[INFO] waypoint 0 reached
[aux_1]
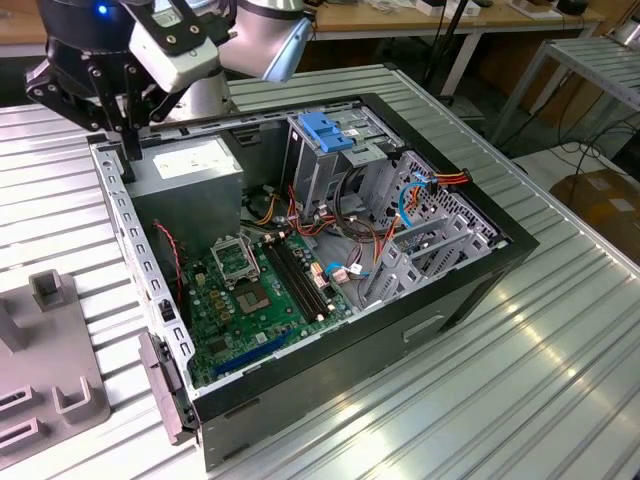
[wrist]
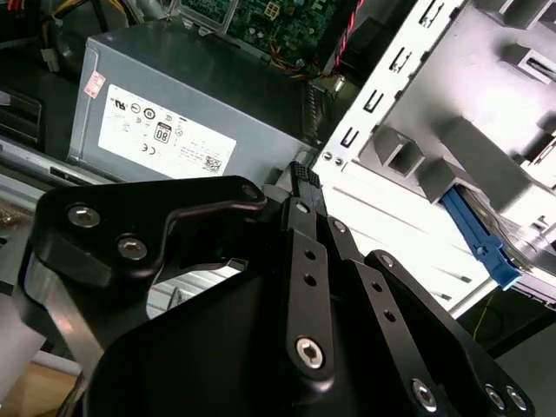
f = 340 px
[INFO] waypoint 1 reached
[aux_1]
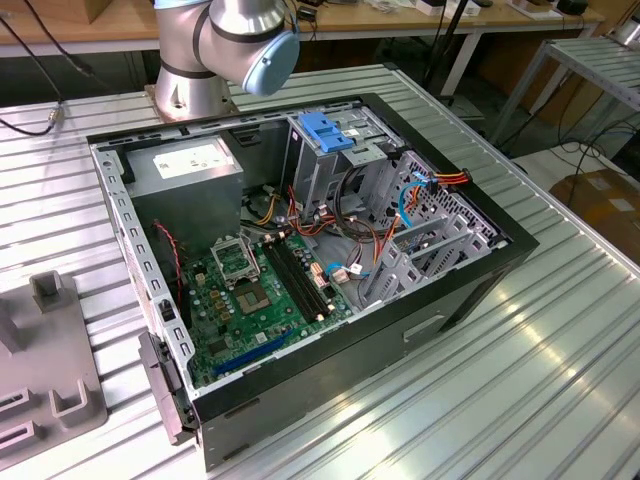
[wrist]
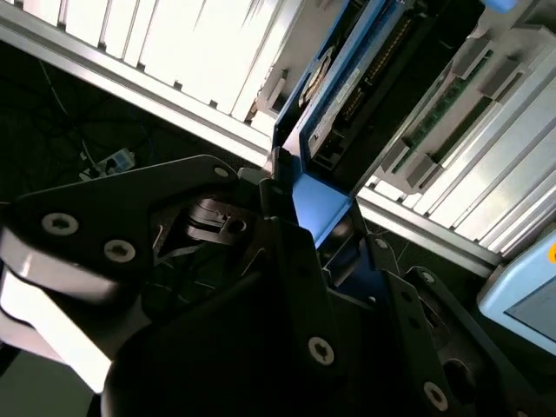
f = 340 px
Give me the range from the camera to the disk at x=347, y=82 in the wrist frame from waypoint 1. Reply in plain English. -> Somewhere near 5.2 inches.
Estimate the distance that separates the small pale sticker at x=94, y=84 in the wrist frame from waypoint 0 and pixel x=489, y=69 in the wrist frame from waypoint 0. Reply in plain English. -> It's about 12.8 inches.
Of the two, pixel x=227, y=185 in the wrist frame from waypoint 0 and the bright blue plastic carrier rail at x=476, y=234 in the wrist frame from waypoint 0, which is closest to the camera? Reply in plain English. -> Pixel x=227, y=185 in the wrist frame from waypoint 0, I think.
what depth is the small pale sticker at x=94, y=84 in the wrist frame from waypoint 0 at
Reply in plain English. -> 7.5 inches or so.
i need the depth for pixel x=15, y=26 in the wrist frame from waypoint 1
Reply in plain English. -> That's 12.9 inches.
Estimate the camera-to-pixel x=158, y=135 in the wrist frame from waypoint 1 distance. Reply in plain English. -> 48.6 inches or so.
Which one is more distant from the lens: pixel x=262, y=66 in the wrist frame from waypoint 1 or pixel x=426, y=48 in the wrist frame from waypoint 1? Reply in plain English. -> Pixel x=262, y=66 in the wrist frame from waypoint 1 is further.
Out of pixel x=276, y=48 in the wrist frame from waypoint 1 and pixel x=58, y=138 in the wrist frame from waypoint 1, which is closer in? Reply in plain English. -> Pixel x=276, y=48 in the wrist frame from waypoint 1 is the nearer one.
